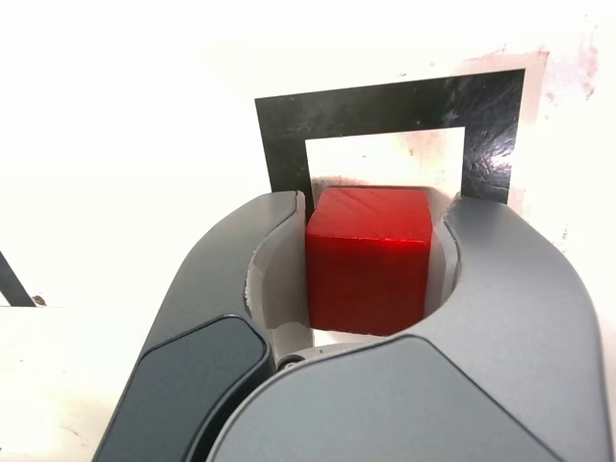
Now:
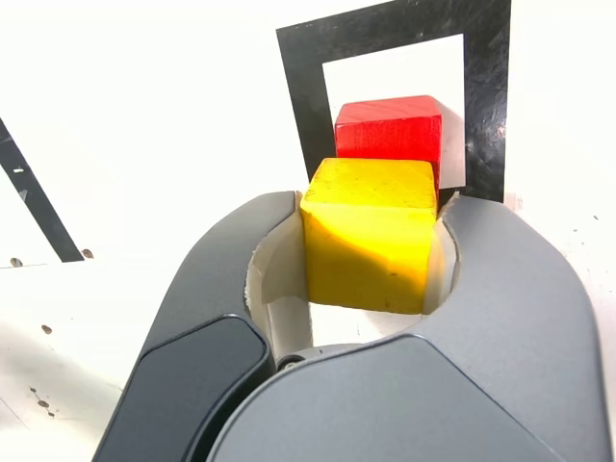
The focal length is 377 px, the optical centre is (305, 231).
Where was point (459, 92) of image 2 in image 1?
[455, 186]
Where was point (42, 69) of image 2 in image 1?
out of view
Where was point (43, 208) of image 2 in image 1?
out of view
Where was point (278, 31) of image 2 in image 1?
[257, 100]
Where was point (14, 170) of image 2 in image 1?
out of view
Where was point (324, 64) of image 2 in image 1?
[307, 141]
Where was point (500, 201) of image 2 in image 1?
hidden
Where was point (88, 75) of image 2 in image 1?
[43, 121]
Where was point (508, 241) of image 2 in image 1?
on the gripper
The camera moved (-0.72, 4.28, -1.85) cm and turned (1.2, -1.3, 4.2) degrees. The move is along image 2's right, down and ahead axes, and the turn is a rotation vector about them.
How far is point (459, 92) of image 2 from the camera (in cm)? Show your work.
In image 1: (455, 186)
Lens distortion: small
With the camera's turn undone = (455, 186) rotated by (-1.2, 1.3, -4.2) degrees = (461, 182)
Shift in y = 182 - 92 = 90 px
Pixels from centre = 182 - 231 = -49 px
Depth = (focal length × move down - pixels from centre × move ahead) / shift = (377 × 4.28 - (-49) × (-1.85)) / 90 = (1613.56 - 90.65) / 90 = 1522.91 / 90 = 16.9 cm
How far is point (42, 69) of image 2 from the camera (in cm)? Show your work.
In image 1: out of view, so can't triangulate
Depth by eye ≈ 19.6 cm
